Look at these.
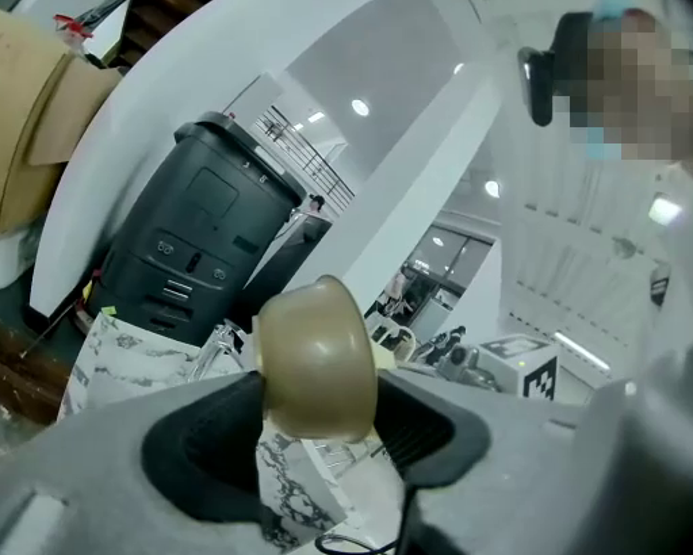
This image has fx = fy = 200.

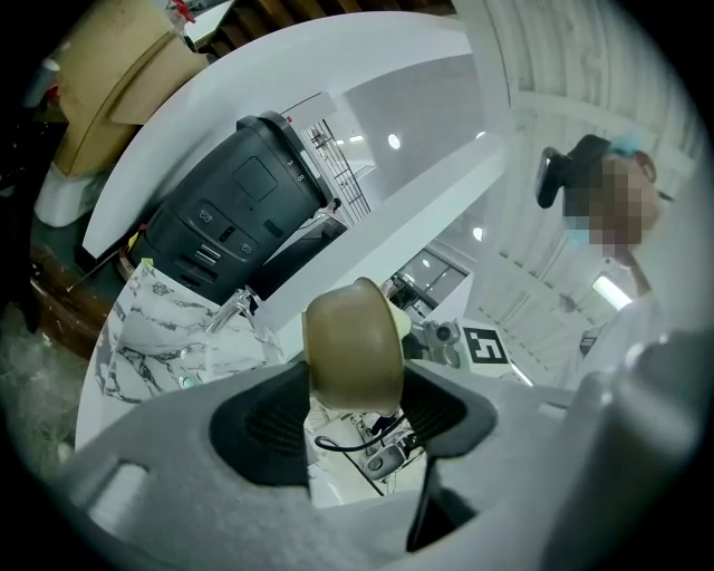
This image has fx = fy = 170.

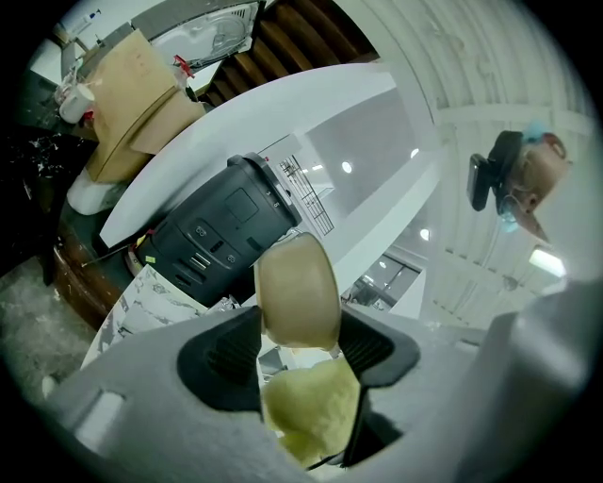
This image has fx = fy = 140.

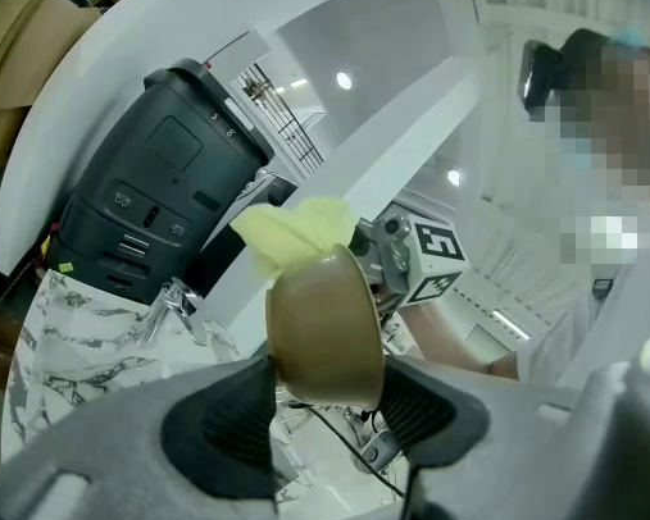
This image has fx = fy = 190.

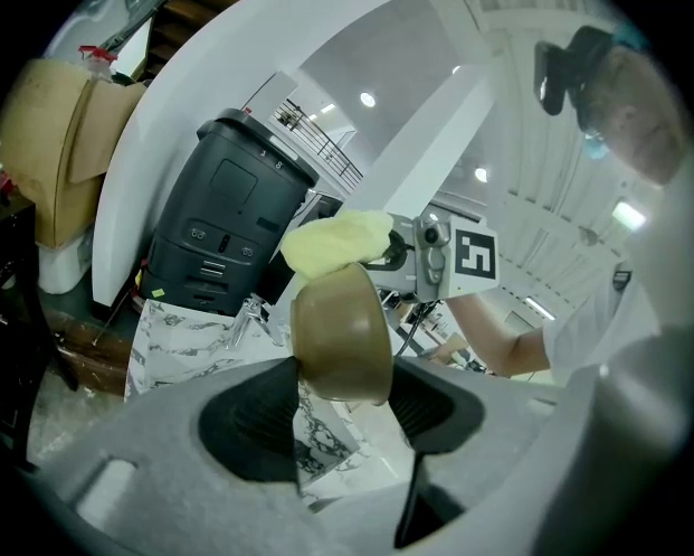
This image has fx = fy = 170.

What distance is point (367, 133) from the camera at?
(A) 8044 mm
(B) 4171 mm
B
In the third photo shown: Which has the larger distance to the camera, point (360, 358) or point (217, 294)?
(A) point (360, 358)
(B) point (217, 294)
B
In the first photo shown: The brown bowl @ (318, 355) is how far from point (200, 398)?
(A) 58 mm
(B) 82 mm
A
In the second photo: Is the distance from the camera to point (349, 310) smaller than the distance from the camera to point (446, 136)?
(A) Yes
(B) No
A
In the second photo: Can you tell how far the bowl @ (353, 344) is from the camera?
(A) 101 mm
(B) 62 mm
A
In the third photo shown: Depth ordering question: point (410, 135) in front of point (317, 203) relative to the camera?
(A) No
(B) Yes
B
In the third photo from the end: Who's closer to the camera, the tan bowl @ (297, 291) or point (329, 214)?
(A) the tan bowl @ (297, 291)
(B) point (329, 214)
A
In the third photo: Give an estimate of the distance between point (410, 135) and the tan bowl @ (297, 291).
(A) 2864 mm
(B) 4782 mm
B
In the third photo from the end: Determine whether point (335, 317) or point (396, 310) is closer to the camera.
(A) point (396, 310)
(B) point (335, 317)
B
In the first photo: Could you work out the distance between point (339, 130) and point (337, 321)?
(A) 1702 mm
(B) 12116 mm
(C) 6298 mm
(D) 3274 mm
C
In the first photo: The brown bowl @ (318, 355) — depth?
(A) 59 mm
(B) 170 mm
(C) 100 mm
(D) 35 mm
C
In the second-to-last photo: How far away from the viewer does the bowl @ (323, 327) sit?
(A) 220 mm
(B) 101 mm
B
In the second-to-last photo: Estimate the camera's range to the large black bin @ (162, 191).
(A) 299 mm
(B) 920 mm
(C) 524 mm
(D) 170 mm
C
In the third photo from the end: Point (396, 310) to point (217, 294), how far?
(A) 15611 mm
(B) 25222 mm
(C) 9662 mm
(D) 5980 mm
D
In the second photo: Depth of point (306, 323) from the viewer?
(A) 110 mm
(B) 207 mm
A
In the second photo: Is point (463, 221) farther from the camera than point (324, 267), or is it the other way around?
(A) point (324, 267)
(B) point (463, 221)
B
